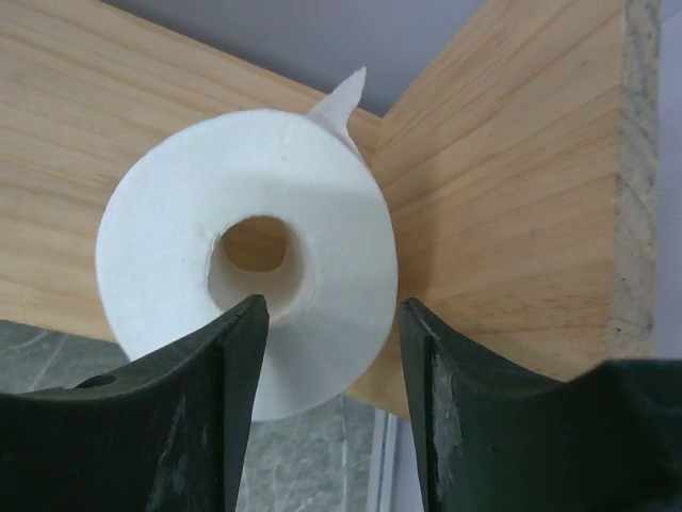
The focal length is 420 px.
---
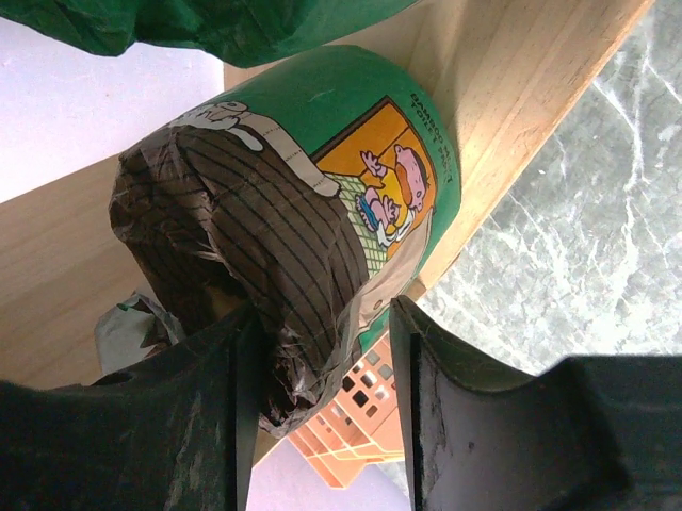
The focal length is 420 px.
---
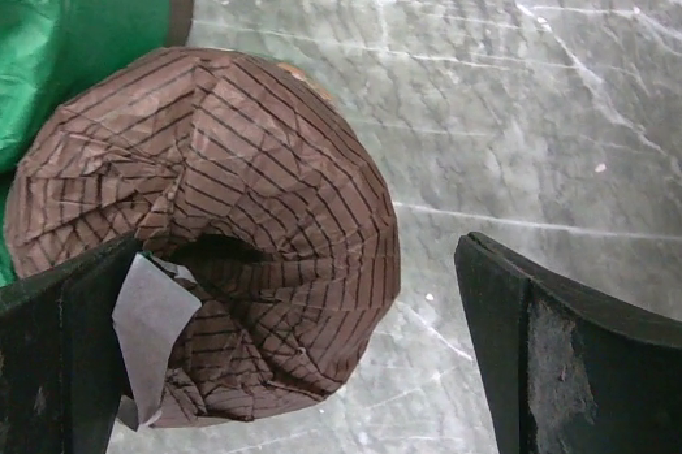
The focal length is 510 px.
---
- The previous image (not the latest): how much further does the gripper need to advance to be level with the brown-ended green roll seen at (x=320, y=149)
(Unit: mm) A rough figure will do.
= 12
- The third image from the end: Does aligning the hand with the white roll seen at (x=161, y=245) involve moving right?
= No
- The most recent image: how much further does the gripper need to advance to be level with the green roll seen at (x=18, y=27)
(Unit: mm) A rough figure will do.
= 24
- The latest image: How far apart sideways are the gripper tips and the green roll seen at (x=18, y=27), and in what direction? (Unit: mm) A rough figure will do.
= left: 72
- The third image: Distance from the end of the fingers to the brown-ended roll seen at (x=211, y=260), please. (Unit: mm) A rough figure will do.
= 30
